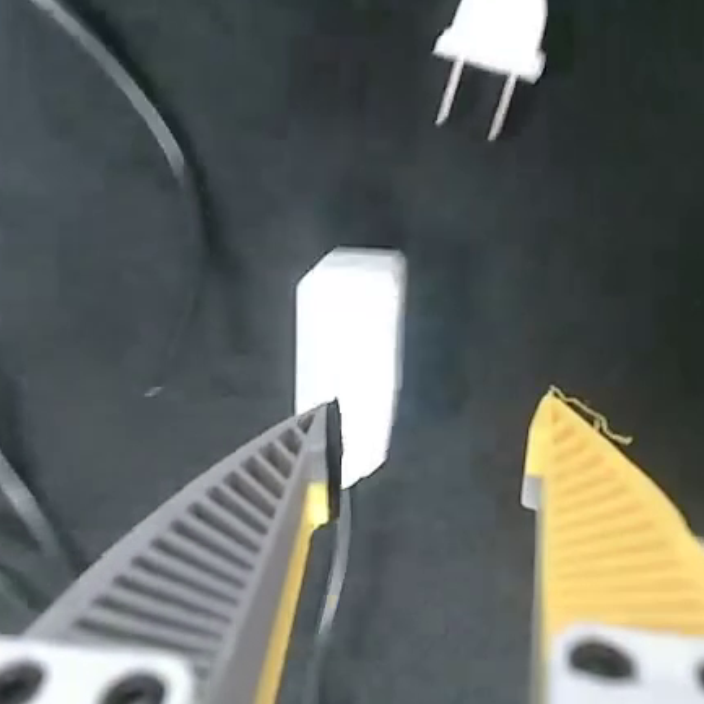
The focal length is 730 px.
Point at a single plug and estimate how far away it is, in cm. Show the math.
Location: (495, 30)
Edges: (443, 33), (542, 37)
Size in the image = √((542 − 443)² + (37 − 33)²) = 99 px
Actual size ≈ 2.4 cm
Depth = focal length × actual size ÷ size in the image = 730 × 2.4 ÷ 99 = 17.7 cm
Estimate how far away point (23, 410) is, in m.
0.230
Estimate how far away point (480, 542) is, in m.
0.216
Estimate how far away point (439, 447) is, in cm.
21.1
